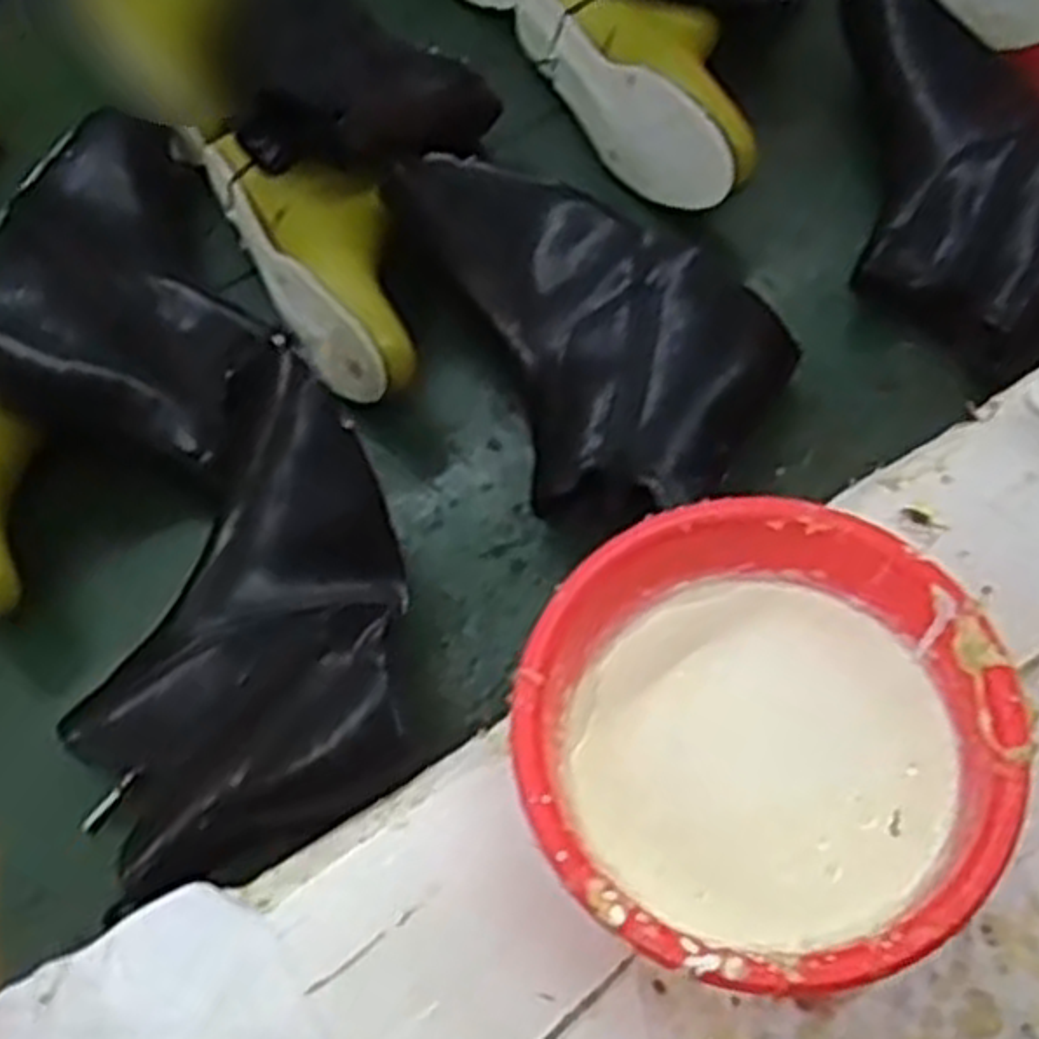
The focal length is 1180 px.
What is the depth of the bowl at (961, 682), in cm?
48.2
